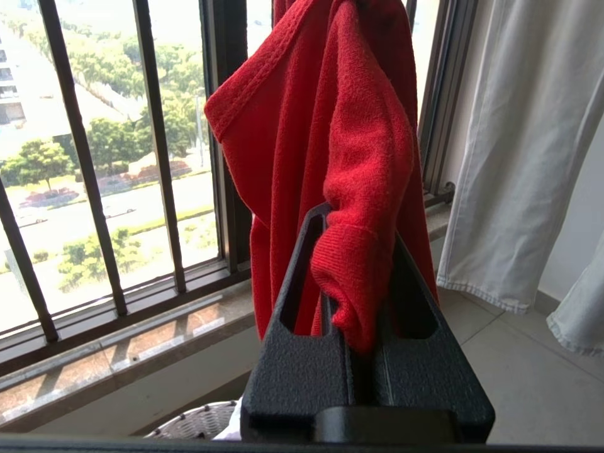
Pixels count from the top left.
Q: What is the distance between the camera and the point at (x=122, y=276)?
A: roughly 872 millimetres
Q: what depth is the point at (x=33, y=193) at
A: roughly 727 millimetres
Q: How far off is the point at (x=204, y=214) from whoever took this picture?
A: roughly 959 millimetres
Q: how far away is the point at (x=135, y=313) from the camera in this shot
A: roughly 859 millimetres
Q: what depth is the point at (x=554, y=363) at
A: roughly 1202 millimetres
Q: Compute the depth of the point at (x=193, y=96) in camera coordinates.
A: roughly 846 millimetres
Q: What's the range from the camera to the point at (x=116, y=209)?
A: roughly 824 millimetres
